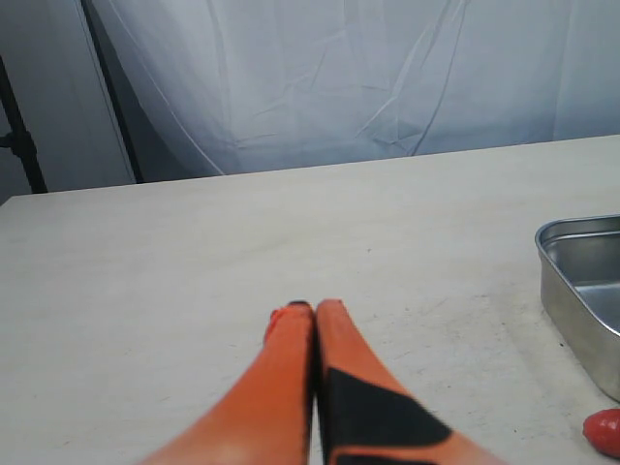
From where this photo was taken, how far away is the point at (356, 306)?
(A) 417 millimeters (B) 1518 millimeters (C) 796 millimeters
(A)
What's the distance from my viewpoint to the point at (491, 216)?
(A) 209 millimeters (B) 332 millimeters (C) 838 millimeters (D) 527 millimeters
(D)
Which lies at a shorter distance from the camera: the point at (76, 411) or the point at (50, 48)?
(A) the point at (50, 48) (B) the point at (76, 411)
(B)
Depth to the point at (485, 230), please.
(A) 505 millimeters (B) 259 millimeters (C) 133 millimeters
(A)
i need the depth for the point at (486, 407)
(A) 188 millimeters (B) 318 millimeters (C) 538 millimeters
(B)
